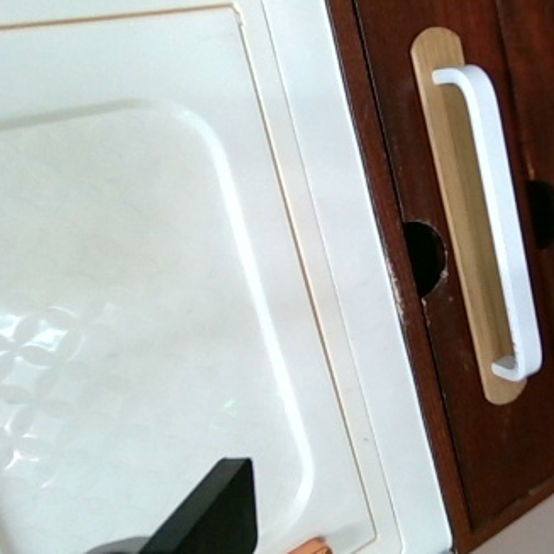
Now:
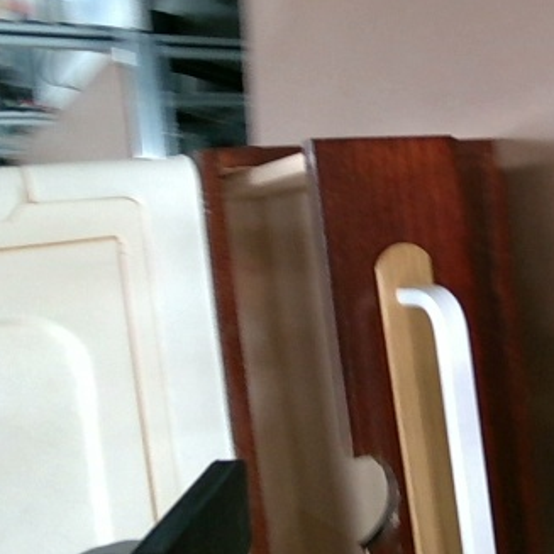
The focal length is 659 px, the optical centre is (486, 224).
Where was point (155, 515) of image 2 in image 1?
[313, 316]
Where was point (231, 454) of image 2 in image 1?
[380, 253]
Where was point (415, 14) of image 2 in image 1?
out of view
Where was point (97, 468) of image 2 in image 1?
[250, 267]
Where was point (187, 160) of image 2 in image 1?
out of view
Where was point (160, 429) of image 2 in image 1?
[306, 226]
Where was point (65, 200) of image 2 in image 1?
out of view
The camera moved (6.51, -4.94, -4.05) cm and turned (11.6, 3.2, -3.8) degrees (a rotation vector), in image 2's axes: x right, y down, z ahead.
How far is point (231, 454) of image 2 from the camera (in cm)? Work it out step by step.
Same point in image 1: (380, 253)
Lens distortion: small
Corrected for the turn = (380, 253) rotated by (-11.6, -3.2, 3.8) degrees = (332, 382)
Disparity in x = 332 - 231 = 101 px
Pixels from centre = 332 - 486 = -154 px
Depth = (focal length · move right - pixels from centre · move ahead) / disparity = (659 · 6.51 - (-154) · (-4.05)) / 101 = (4290.09 - 623.7) / 101 = 3666.39 / 101 = 36.3 cm
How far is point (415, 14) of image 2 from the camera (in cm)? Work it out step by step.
Same point in image 1: out of view, so can't triangulate
Depth ≈ 51.3 cm
